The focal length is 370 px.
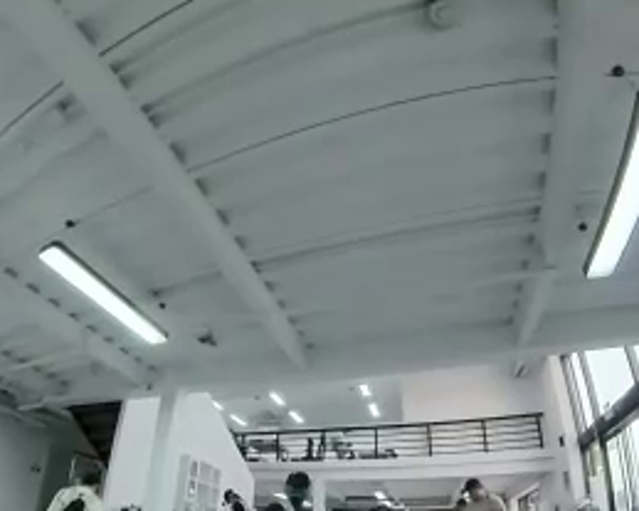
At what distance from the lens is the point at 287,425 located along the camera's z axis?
508.8 cm

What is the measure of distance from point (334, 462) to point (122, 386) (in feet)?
10.973

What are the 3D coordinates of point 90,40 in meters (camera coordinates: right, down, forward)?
(-0.944, -1.029, 1.469)

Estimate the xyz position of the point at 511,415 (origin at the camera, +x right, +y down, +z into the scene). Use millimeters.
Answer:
(2900, 2139, 4981)

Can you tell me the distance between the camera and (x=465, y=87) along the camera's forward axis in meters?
1.767

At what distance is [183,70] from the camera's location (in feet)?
5.386

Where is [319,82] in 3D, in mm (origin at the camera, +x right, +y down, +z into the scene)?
(17, -785, 1745)

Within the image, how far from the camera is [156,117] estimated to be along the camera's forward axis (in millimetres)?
1794

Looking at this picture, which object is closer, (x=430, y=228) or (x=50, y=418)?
(x=430, y=228)

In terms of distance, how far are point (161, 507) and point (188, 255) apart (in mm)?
2663

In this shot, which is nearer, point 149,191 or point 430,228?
point 149,191

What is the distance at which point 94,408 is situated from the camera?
387.2 centimetres

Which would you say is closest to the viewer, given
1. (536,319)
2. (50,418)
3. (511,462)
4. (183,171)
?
(183,171)

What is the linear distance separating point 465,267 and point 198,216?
71.62 inches

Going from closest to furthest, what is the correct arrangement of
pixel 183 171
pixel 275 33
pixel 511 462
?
1. pixel 275 33
2. pixel 183 171
3. pixel 511 462

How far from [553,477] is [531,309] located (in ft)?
12.760

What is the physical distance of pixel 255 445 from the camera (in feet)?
16.528

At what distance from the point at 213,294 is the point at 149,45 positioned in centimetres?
183.3

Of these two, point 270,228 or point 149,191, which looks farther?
point 270,228

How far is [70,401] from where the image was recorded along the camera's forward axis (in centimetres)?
360.3

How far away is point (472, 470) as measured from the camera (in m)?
4.767

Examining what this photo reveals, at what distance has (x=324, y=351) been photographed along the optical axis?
11.509 feet

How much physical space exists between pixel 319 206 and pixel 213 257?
73.2 centimetres
